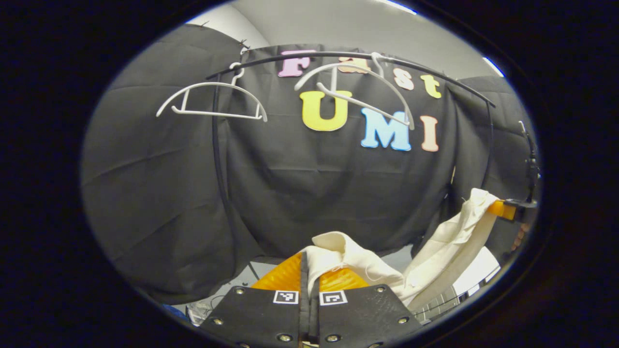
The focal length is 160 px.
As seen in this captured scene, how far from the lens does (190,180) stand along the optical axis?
664 mm

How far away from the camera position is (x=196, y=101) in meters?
0.623

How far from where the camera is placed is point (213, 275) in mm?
722

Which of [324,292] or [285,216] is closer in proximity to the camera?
[324,292]

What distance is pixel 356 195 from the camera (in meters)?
0.933

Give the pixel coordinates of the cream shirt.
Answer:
(353,263)

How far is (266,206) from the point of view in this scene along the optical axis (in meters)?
0.984

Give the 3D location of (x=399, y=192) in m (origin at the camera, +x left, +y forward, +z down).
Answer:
(-0.605, 0.907, 0.122)

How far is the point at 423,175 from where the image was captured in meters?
0.857

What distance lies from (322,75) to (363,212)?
43.49 inches

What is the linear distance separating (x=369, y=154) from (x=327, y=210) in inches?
19.00

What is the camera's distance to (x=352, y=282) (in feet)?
0.249

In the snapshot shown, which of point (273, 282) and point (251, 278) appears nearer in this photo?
point (273, 282)

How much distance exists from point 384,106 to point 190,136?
1.155 m

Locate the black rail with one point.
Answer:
(348, 54)

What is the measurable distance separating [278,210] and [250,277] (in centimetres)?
72.7

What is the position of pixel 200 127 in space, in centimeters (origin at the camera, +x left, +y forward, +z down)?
(63.4, 69.9, -32.5)

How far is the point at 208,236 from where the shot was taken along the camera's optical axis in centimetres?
75.8

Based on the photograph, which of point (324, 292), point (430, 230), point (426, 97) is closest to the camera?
point (324, 292)
